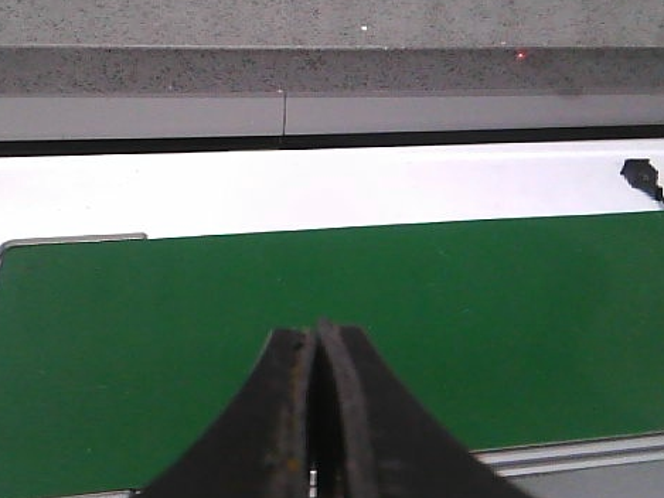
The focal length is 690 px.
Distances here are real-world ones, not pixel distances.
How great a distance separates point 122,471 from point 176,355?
0.061 m

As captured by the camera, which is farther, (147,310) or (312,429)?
(147,310)

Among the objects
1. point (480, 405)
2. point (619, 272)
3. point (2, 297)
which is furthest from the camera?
point (619, 272)

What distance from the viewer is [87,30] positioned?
0.514 metres

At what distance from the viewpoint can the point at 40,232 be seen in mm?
489

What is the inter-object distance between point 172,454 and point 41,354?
86mm

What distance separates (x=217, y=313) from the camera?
358 millimetres

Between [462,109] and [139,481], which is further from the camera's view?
[462,109]

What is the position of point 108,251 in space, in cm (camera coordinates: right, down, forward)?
(-12.4, 0.1, 38.3)

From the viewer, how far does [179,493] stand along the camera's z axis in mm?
68

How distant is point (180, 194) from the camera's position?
1.744ft

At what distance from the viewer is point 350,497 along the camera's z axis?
2.95 inches

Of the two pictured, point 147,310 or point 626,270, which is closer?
point 147,310

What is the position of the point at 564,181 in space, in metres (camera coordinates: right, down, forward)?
(0.192, -0.056, 0.582)

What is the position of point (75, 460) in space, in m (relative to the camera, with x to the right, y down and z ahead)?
(-0.107, 0.088, 0.294)

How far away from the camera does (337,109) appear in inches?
22.81

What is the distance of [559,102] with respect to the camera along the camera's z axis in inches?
23.98

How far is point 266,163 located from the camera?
0.571 m

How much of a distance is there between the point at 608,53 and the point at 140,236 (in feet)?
1.325

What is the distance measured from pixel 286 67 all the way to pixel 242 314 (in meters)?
0.248

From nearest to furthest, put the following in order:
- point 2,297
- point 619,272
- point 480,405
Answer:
1. point 480,405
2. point 2,297
3. point 619,272

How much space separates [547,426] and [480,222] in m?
0.140

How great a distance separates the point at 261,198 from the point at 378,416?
0.458 meters
